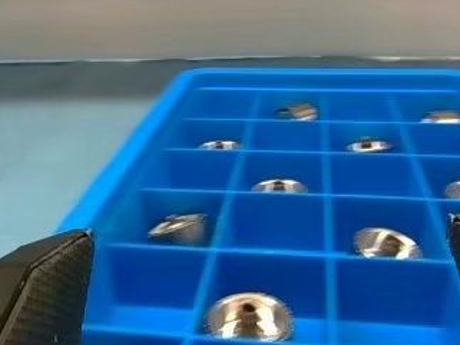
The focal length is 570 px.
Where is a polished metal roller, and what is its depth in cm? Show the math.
Position in the image: (390, 244)
Opposite edges: (354, 243), (414, 243)
Apparent size = 414 - 354 = 60 px
Actual size: about 2.9 cm
Depth = focal length * actual size / apparent size = 570 * 2.9 / 60 = 27.6 cm
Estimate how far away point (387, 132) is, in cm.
36.6
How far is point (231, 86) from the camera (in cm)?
43.4
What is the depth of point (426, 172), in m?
0.317
